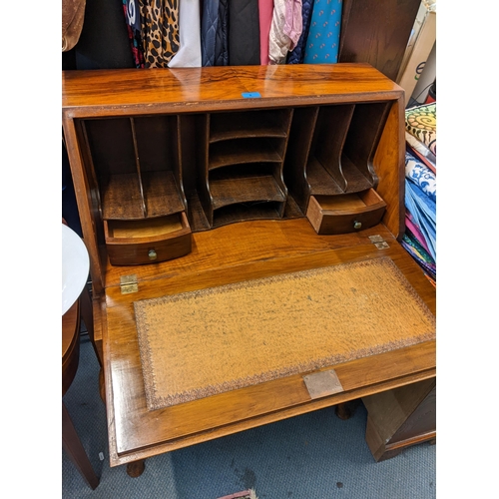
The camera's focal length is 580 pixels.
Operator: Please report the distance between the lens and the wooden bureau desk.
Robot: Around 118.7 cm.
Operator: Please report the distance between the lens and the spot at pixel (x=339, y=48).
Robot: Around 125.4 cm.
Operator: Please report the distance between the lens and the spot at pixel (x=137, y=390).
Robot: Around 91.6 cm.
Operator: Please report the distance between the lens and the spot at pixel (x=92, y=387).
Robot: Around 143.9 cm.
Operator: Please report the distance between the lens and the spot at pixel (x=336, y=249).
Robot: Around 116.6 cm.
Operator: Estimate how far the spot at pixel (x=339, y=48) lies from the wooden bureau desk seen at (x=234, y=220) in the physical scene.
Robot: Around 44.5 cm.
